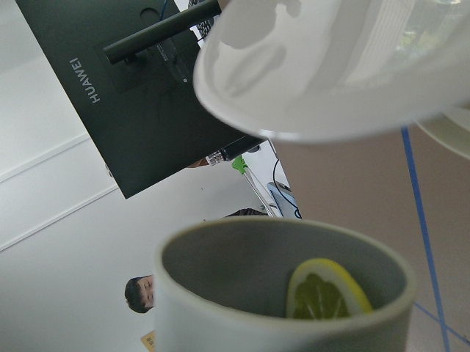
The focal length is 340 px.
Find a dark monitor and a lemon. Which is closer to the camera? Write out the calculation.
Dark monitor: pixel (133, 88), depth ≈ 75.7 cm
Lemon: pixel (326, 292), depth ≈ 13.4 cm
Compare the depths: 13.4 < 75.7
Answer: lemon
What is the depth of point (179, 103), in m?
0.78
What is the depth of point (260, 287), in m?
0.15
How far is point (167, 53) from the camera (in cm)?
78.0
